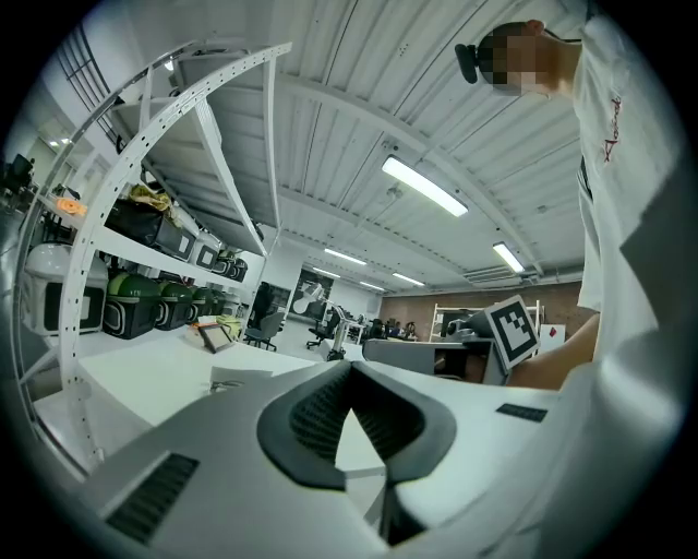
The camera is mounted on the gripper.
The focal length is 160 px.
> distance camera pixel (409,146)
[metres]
About 1.50 m
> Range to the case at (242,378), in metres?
About 0.34 m
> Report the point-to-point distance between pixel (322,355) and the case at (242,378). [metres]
About 1.48 m
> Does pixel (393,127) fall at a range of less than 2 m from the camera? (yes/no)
Yes
